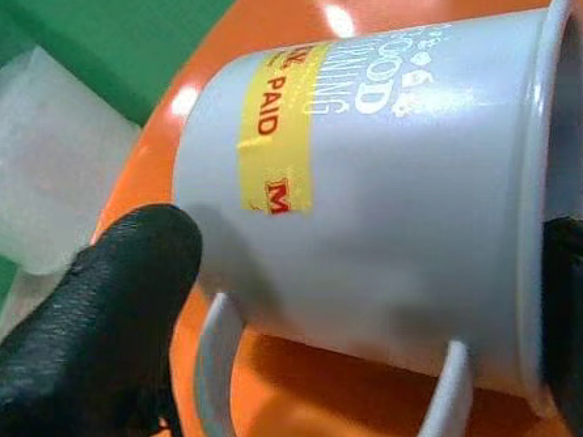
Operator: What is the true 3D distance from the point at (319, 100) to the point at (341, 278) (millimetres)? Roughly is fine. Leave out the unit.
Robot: 34
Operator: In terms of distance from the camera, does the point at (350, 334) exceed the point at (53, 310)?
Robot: yep
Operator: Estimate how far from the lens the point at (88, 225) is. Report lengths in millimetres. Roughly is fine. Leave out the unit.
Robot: 285
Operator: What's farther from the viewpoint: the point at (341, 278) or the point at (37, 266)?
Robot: point at (37, 266)
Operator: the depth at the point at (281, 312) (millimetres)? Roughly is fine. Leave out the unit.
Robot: 109
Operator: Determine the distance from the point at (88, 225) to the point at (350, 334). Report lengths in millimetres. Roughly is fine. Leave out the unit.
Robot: 218
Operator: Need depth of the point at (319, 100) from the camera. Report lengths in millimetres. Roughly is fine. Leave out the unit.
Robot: 101
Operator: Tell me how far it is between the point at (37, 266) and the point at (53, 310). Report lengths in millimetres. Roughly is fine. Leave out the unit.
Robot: 246
